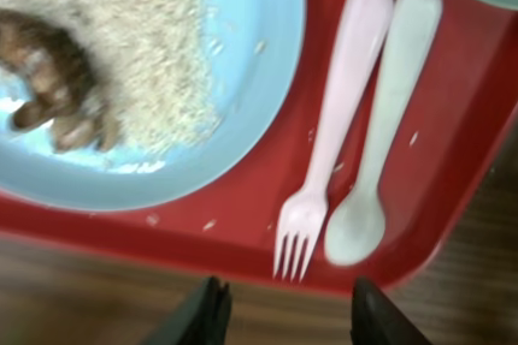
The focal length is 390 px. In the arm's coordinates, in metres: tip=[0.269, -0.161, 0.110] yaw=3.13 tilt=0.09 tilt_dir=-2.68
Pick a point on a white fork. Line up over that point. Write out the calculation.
White fork: pixel (331, 146)
Spot straight below the gripper: (271, 130)
Error right in the image ≈ 0.032 m
Error up in the image ≈ -0.008 m
Image right, in the arm's axes = (cos(yaw), sin(yaw)) = (cos(3.13), sin(3.13)) = (-1.000, 0.012)
Image up, in the arm's axes = (-sin(yaw), cos(yaw)) = (-0.012, -1.000)
Move = error right × image right + error up × image up = 0.032 × (-1.000, 0.012) + (-0.008) × (-0.012, -1.000) = (-0.032, 0.008) m
Target = tip + move = (0.269, -0.161) + (-0.032, 0.008) = (0.237, -0.153) m
Length of the move = √((-0.032)² + 0.008²) = 0.033 m
Lined up already (within 0.02 m)? 0.033 ≥ 0.02, so no
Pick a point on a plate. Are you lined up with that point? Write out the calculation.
Plate: pixel (253, 61)
Spot straight below the gripper: (271, 130)
Error right in the image ≈ -0.008 m
Error up in the image ≈ 0.036 m
Image right, in the arm's axes = (cos(yaw), sin(yaw)) = (cos(3.13), sin(3.13)) = (-1.000, 0.012)
Image up, in the arm's axes = (-sin(yaw), cos(yaw)) = (-0.012, -1.000)
Move = error right × image right + error up × image up = -0.008 × (-1.000, 0.012) + 0.036 × (-0.012, -1.000) = (0.008, -0.036) m
Target = tip + move = (0.269, -0.161) + (0.008, -0.036) = (0.277, -0.197) m
Length of the move = √(0.008² + (-0.036)²) = 0.037 m
Lined up (within 0.02 m)? 0.037 ≥ 0.02, so no
